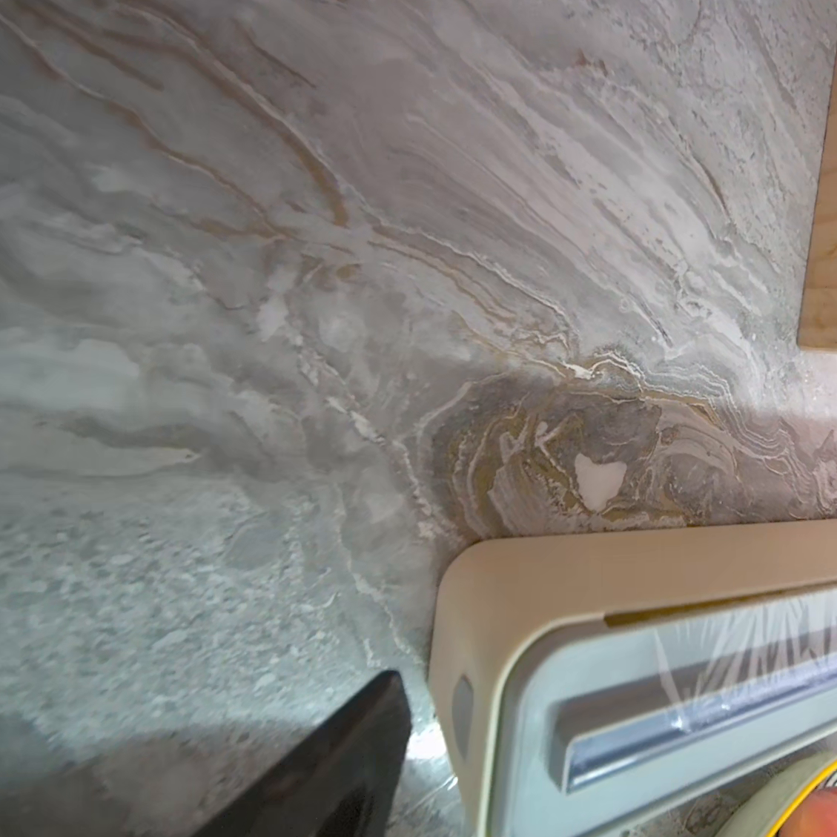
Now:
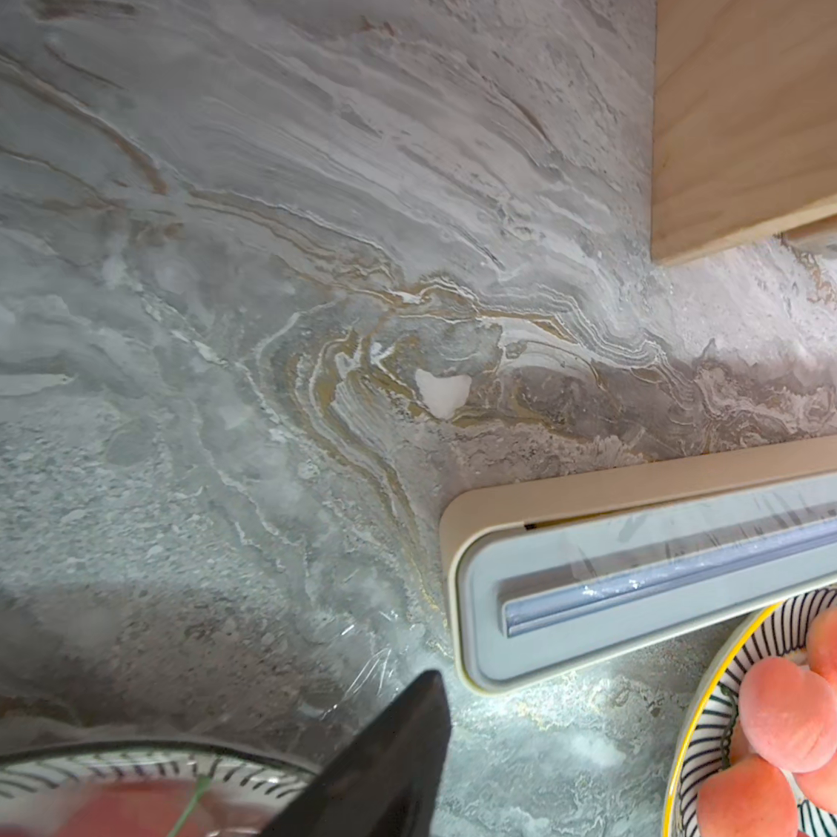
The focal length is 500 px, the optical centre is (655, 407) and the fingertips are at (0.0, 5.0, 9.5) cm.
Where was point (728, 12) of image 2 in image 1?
out of view
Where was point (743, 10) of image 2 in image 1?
out of view
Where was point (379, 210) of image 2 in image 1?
[566, 270]
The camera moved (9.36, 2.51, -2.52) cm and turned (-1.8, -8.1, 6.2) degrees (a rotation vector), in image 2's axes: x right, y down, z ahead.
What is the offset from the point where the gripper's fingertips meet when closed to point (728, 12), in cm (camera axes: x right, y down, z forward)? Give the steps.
Same point in image 1: out of view, so can't triangulate
Depth by eye ≈ 18.4 cm
Right of the camera ≈ 2.7 cm
Down from the camera ≈ -13.6 cm
From the fingertips = (right, down, depth) − fingertips = (2.7, -13.6, 18.4) − (0.0, 5.0, 9.5) = (2.7, -18.6, 8.9) cm
Between the fingers? no
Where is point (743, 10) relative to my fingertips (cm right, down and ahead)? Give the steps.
Same point in image 1: out of view, so can't triangulate
Depth by eye ≈ 17.6 cm
Right of the camera ≈ 3.1 cm
Down from the camera ≈ -13.1 cm
From the fingertips = (right, down, depth) − fingertips = (3.1, -13.1, 17.6) − (0.0, 5.0, 9.5) = (3.1, -18.1, 8.1) cm
Between the fingers? no
